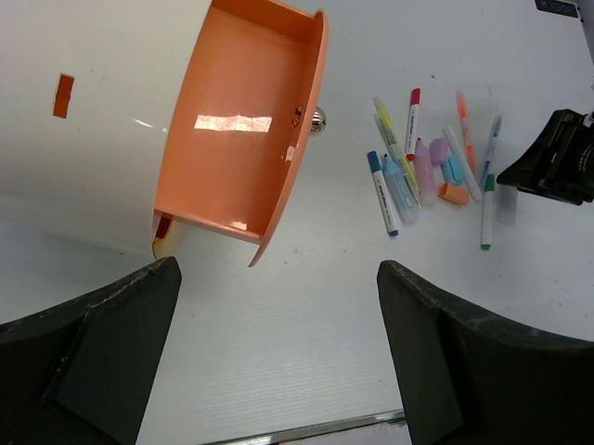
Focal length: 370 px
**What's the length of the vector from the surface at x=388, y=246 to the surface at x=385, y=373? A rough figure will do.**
~163 mm

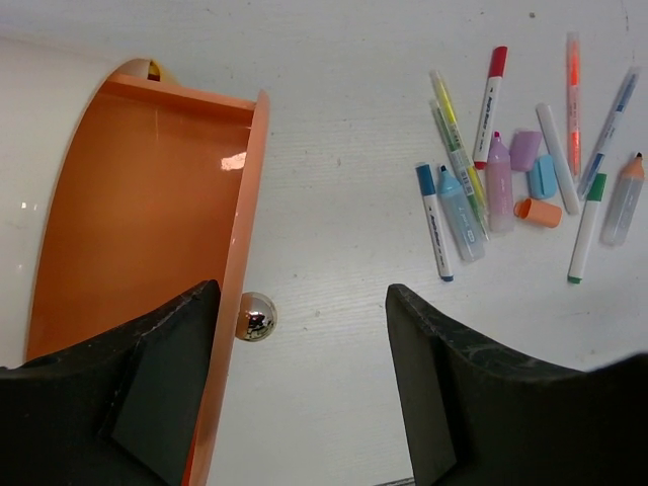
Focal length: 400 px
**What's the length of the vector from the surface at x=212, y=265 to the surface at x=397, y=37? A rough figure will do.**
~311 mm

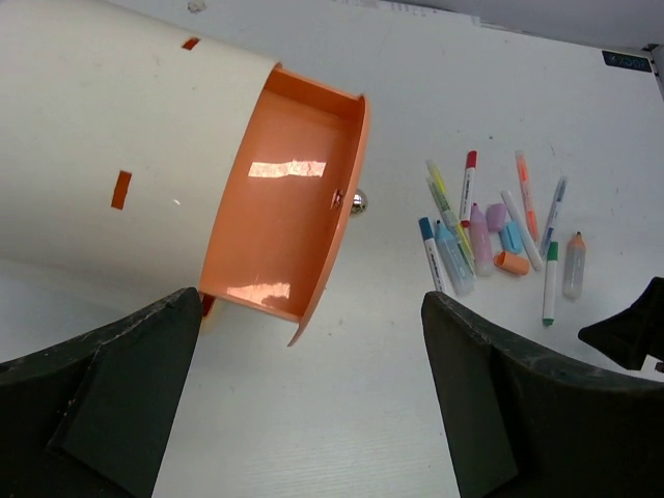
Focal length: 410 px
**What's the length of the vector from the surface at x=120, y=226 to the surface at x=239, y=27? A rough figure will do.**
~453 mm

